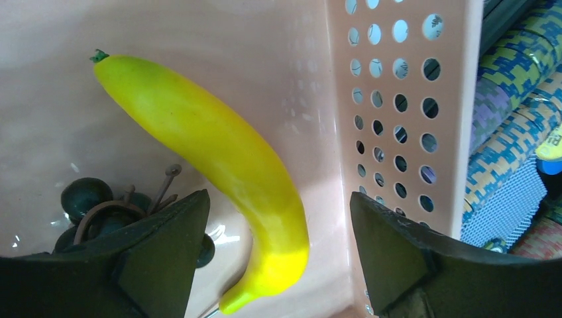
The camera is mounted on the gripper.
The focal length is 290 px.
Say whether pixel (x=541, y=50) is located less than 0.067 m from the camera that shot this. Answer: no
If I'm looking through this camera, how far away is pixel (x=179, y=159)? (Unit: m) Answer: ~0.151 m
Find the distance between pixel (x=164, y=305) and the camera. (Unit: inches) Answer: ~3.7 in
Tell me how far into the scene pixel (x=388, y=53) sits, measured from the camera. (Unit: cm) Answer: ~12.4 cm
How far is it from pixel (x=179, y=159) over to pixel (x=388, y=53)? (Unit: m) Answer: ~0.114 m
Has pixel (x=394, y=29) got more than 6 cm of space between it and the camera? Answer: yes
